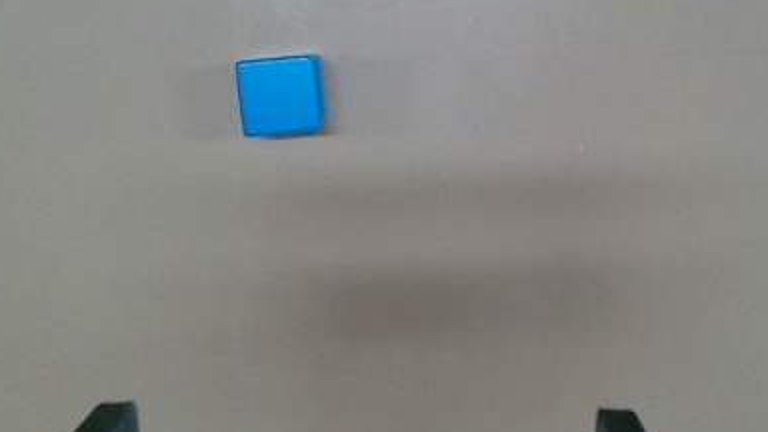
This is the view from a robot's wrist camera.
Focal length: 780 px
### Ignore everything else; how wide is the blue block at pixel column 281, row 89?
A: 55mm
B: 30mm
A

